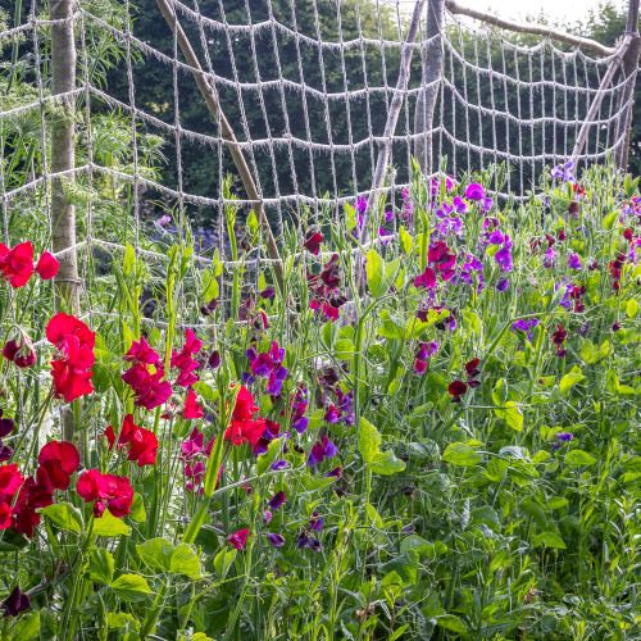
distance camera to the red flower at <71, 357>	96.4cm
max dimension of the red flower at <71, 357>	8.0cm
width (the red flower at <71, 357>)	4.0cm
